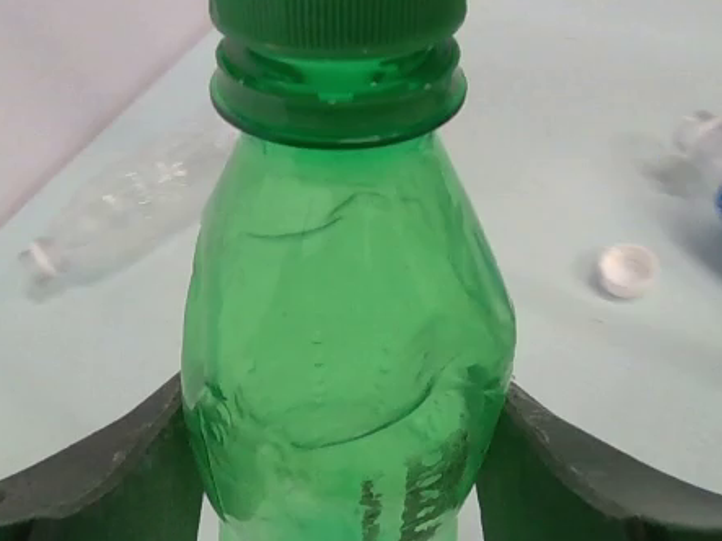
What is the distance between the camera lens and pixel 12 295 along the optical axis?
0.511 metres

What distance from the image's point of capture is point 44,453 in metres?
0.412

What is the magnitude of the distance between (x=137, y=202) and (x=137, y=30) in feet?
0.784

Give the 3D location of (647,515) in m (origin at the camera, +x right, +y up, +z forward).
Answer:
(0.031, -0.026, 0.067)

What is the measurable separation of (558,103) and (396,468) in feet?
1.457

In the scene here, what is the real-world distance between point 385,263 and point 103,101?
2.015 ft

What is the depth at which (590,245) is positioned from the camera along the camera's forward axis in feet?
1.332

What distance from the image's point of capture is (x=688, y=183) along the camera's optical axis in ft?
1.364

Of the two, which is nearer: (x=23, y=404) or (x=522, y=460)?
(x=522, y=460)

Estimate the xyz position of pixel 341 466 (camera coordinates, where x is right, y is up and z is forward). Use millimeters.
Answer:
(-3, -30, 97)

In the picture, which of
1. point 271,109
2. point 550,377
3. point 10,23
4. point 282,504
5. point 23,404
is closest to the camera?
point 271,109

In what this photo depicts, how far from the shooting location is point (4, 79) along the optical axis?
0.540 meters

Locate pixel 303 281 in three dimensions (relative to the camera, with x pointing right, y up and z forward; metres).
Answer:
(-0.008, -0.001, 0.084)

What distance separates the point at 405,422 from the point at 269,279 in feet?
0.100

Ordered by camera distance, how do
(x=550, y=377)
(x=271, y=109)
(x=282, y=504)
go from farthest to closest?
1. (x=550, y=377)
2. (x=282, y=504)
3. (x=271, y=109)

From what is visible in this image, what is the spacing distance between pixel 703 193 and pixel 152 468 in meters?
0.408

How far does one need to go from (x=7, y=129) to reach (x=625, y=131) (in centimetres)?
50.6

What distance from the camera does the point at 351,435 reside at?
93 mm

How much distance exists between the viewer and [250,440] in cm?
9.6

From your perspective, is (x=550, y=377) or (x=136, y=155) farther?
(x=136, y=155)

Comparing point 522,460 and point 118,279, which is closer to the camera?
point 522,460

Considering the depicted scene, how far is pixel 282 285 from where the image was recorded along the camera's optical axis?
0.085m

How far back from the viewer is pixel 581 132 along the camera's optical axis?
465mm
